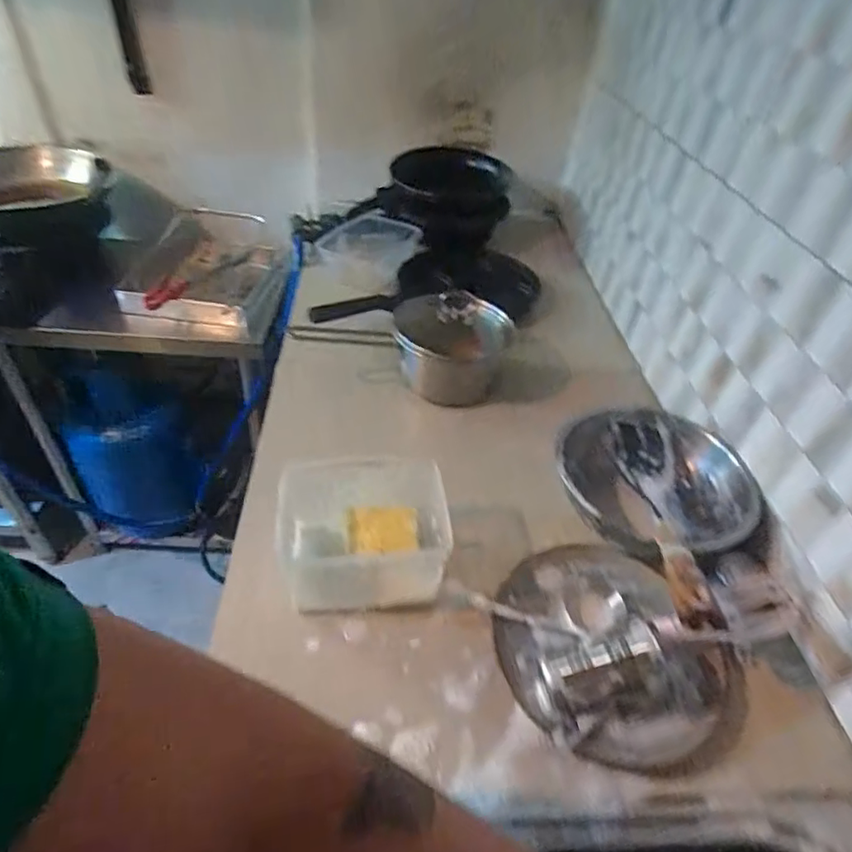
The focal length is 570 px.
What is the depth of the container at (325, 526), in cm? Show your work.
Opposite edges: (275, 534), (453, 534)
True size ≈ 18.3 cm
Size in the image = 453 - 275 = 178 px
Depth = focal length × true size / size in the image = 570 × 18.3 / 178 = 58.6 cm
